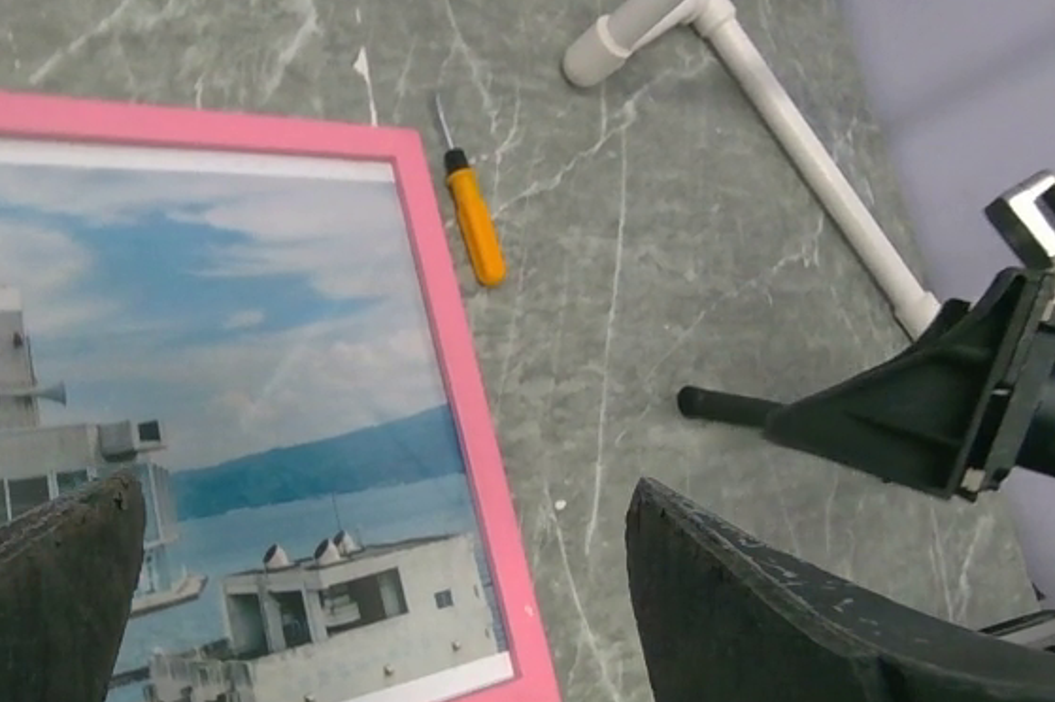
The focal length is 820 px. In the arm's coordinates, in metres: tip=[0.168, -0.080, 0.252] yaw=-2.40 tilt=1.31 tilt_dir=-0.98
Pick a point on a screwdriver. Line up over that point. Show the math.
Screwdriver: at (476, 227)
Going straight down, the gripper lands at: (124, 612)
Error right in the picture ≈ 0.171 m
Error up in the picture ≈ 0.239 m
Picture right, in the arm's axes = (cos(yaw), sin(yaw)) = (cos(-2.40), sin(-2.40)) = (-0.737, -0.675)
Picture up, in the arm's axes = (-sin(yaw), cos(yaw)) = (0.675, -0.737)
Move = error right × picture right + error up × picture up = 0.171 × (-0.737, -0.675) + 0.239 × (0.675, -0.737) = (0.035, -0.292) m
New position = tip + move = (0.168, -0.080) + (0.035, -0.292) = (0.203, -0.372) m
Length of the move = √(0.035² + (-0.292)²) = 0.294 m
Lined up to begin with (within 0.02 m)? 0.294 ≥ 0.02, so no
